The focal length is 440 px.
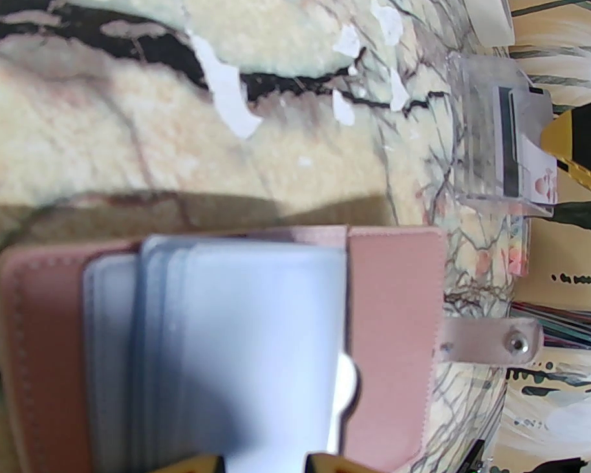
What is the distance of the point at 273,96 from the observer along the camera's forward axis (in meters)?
0.118

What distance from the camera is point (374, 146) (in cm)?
16.9

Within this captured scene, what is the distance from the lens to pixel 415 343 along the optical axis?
15.4 centimetres

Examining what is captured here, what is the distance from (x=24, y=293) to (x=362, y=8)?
165 millimetres

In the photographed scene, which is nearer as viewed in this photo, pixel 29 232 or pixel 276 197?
pixel 29 232

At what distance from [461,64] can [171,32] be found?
264 millimetres

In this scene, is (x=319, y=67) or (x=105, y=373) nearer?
(x=105, y=373)

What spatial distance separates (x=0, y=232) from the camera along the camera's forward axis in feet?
0.198

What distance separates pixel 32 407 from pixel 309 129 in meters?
0.108

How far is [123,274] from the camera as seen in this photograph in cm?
7.1

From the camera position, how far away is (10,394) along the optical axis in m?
0.057

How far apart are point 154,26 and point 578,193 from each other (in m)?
0.706

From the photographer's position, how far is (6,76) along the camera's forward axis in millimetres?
59

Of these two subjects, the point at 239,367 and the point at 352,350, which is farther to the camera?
the point at 352,350

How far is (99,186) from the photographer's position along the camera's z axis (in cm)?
7.7

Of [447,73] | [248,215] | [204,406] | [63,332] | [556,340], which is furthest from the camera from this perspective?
[556,340]

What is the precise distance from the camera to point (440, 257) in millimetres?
161

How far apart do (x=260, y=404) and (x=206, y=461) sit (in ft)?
0.067

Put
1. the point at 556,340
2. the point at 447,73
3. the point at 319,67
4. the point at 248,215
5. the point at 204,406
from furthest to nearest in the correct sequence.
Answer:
1. the point at 556,340
2. the point at 447,73
3. the point at 319,67
4. the point at 248,215
5. the point at 204,406

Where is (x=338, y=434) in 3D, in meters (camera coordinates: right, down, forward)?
(0.015, 0.064, 0.129)

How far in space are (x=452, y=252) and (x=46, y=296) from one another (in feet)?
0.810

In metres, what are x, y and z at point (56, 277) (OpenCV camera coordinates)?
(-0.039, 0.006, 0.063)

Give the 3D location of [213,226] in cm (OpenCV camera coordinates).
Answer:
(-2.0, -0.3, 10.1)
